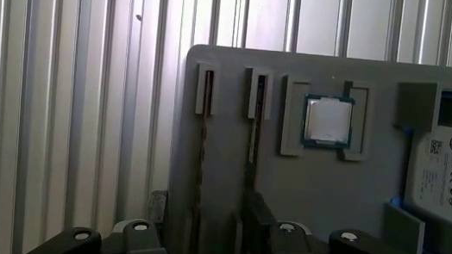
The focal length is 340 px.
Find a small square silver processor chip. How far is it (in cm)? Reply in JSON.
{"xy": [328, 122], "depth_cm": 24.2}
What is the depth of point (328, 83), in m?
0.250
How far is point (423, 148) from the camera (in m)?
0.236
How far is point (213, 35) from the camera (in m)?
0.257
